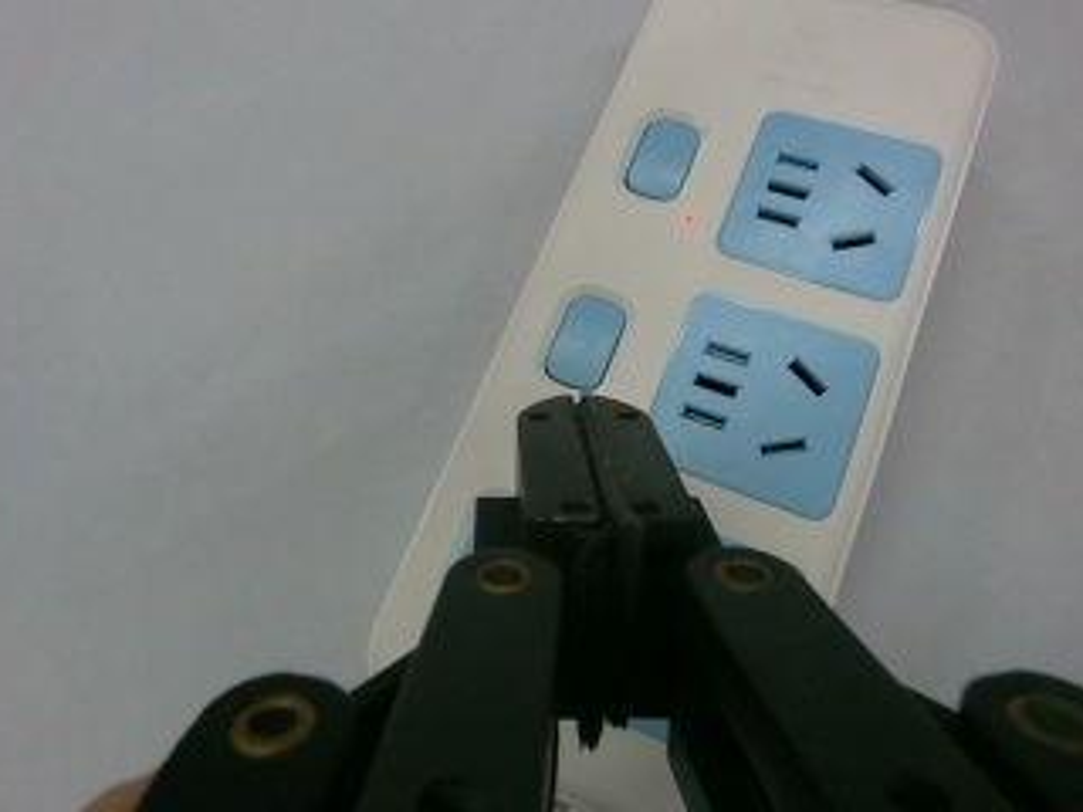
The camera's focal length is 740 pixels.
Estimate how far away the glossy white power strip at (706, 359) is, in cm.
13.4
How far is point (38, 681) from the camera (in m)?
0.166
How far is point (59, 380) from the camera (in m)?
0.190
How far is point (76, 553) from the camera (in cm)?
17.4
